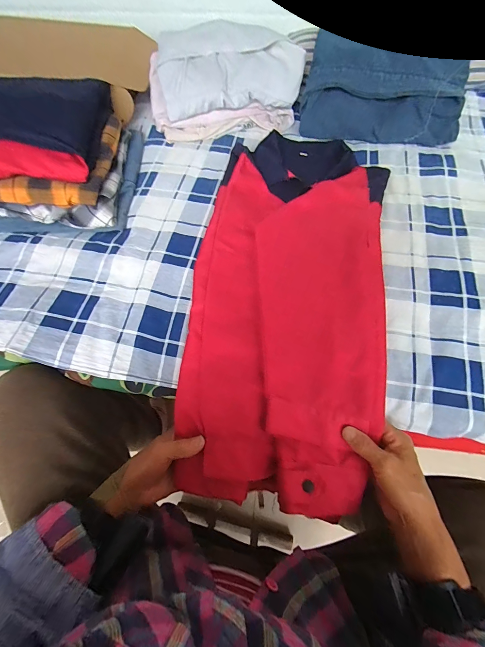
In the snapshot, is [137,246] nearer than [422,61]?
Yes

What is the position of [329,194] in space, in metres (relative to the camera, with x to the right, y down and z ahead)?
(0.151, -0.224, 0.491)

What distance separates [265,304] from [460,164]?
541 mm

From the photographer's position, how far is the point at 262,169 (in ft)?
1.951

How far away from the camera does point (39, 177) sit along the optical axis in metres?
0.449

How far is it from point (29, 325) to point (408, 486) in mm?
543

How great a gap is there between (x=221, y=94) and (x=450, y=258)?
55.1cm

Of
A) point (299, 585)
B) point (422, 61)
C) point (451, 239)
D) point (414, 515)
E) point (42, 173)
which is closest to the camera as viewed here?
point (414, 515)

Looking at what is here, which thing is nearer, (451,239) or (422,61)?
(451,239)

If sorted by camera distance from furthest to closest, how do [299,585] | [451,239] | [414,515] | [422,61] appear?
[422,61] > [451,239] > [299,585] > [414,515]

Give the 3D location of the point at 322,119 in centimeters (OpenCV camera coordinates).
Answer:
(17.6, -45.0, 62.4)

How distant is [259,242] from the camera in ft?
1.535

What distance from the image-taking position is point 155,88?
0.621 m

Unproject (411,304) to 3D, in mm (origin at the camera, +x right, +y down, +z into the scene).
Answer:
(263, -30, 440)

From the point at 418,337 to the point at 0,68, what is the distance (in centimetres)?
120.5

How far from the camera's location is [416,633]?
0.905ft

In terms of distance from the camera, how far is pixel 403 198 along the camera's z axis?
1.821 feet

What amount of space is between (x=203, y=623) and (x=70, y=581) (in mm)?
147

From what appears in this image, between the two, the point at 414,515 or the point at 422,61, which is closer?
the point at 414,515

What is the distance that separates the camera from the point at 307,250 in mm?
451

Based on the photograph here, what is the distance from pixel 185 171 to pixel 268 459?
55.8 cm

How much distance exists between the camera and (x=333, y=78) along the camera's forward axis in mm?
585

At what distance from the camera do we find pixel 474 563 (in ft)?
1.148
